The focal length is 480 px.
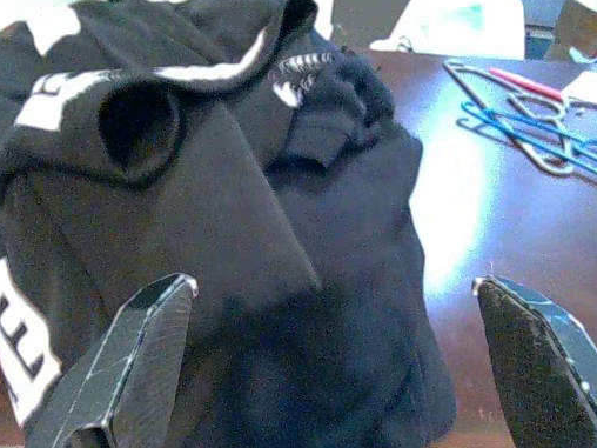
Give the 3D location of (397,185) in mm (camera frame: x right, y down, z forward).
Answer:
(51, -20, 245)

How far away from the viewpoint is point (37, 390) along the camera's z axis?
21.2 centimetres

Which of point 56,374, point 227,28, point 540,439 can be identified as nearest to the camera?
point 540,439

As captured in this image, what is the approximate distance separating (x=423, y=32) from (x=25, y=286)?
1.00 m

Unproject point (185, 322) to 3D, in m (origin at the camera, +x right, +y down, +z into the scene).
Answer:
(-0.025, 0.022, 0.106)

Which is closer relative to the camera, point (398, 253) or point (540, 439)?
point (540, 439)

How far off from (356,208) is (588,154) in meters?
0.40

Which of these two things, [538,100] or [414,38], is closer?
[538,100]

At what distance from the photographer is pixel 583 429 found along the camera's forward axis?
0.07 meters

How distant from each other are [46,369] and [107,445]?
167 mm

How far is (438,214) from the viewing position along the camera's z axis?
405 mm

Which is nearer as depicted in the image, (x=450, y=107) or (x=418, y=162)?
(x=418, y=162)

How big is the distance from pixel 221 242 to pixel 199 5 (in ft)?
0.72

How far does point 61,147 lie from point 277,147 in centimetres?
8.6

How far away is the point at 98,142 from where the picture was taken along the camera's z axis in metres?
0.18

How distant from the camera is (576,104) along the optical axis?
62.5cm

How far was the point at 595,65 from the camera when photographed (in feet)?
2.48

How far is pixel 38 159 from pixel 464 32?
0.97 m

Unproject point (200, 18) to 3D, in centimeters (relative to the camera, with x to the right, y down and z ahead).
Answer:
(-6.3, -13.2, 30.8)

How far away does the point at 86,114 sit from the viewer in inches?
7.01

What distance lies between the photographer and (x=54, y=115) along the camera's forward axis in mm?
188

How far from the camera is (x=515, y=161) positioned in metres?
0.48

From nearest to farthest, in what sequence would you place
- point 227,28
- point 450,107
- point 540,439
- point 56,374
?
point 540,439, point 56,374, point 227,28, point 450,107
